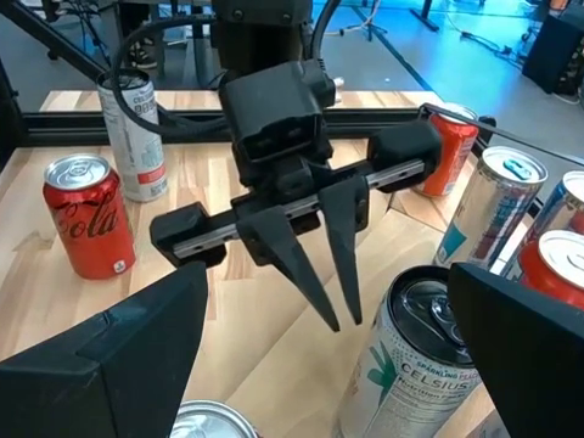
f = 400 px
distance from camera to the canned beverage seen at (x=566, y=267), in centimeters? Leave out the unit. 25.7
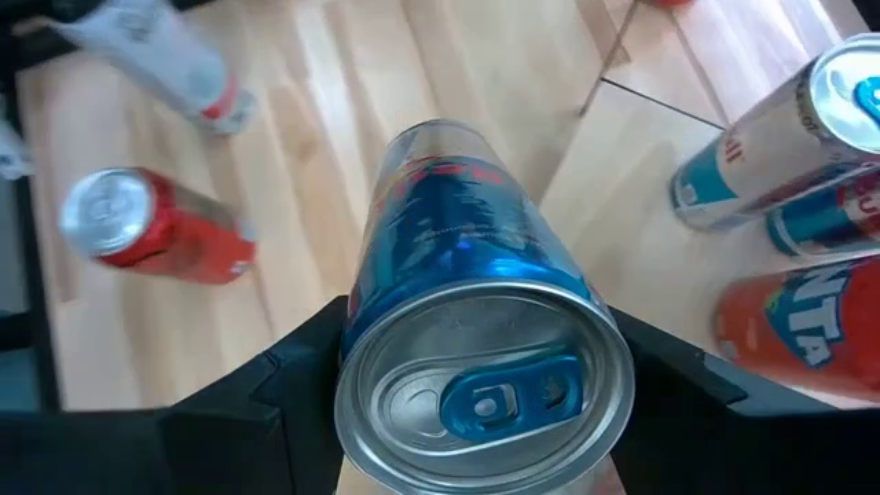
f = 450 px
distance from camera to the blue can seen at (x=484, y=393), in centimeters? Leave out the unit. 7.5
